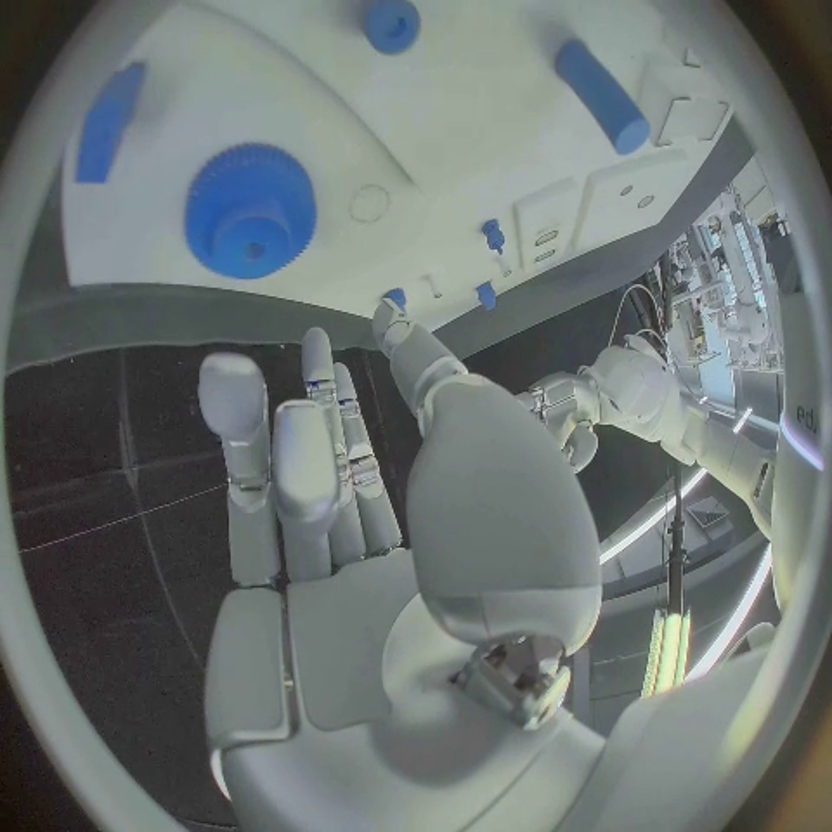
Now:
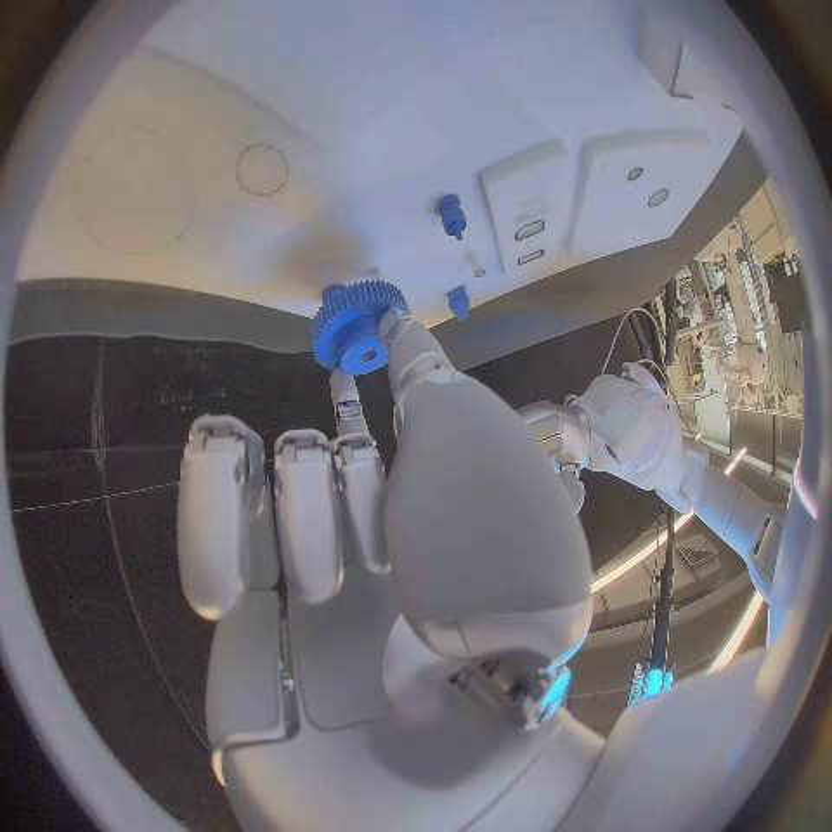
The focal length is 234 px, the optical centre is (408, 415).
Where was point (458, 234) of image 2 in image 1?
[499, 248]
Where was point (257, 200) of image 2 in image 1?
[358, 225]
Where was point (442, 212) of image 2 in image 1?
[486, 232]
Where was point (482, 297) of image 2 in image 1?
[505, 287]
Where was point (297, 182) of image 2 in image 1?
[391, 214]
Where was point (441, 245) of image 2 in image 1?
[479, 254]
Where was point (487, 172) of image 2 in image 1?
[520, 203]
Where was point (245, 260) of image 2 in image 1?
[332, 271]
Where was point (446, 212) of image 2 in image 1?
[489, 232]
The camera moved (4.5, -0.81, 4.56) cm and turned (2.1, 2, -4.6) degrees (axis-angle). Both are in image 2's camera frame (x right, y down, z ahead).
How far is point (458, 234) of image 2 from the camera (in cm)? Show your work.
Same point in image 1: (499, 248)
Lens distortion: too large to triangulate
Estimated depth ≈ 12.0 cm
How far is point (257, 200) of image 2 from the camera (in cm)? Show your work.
Same point in image 1: (358, 225)
Lens distortion: too large to triangulate
Estimated depth ≈ 8.0 cm
